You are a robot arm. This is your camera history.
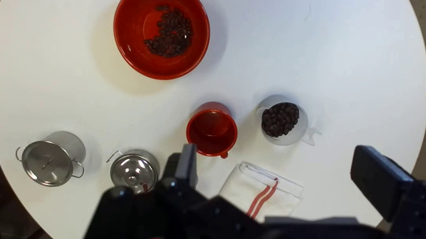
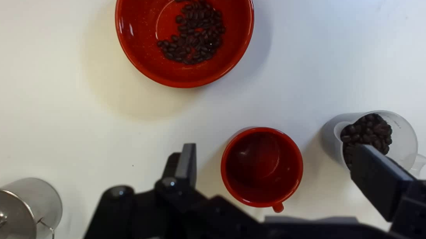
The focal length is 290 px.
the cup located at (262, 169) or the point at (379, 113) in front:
The point at (379, 113)
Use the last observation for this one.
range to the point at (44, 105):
40.9 cm
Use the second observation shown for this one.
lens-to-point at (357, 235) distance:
8.9 cm
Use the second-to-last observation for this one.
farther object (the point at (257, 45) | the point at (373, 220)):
The point at (373, 220)
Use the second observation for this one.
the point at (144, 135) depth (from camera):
40.4 cm
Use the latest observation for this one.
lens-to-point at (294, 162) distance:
32.8 cm
